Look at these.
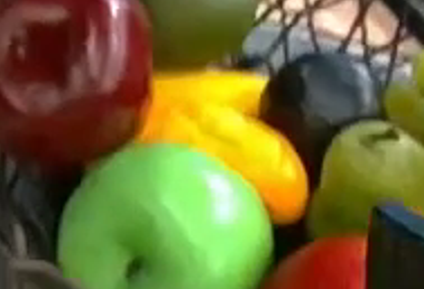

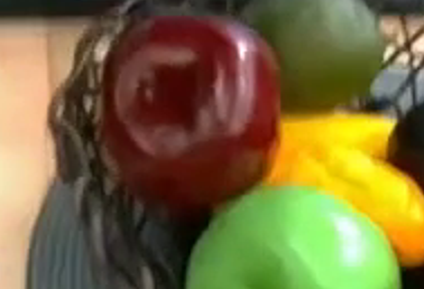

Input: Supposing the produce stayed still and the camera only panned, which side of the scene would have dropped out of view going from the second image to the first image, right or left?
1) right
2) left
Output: 2) left
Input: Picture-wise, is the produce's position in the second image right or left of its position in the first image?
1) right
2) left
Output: 1) right
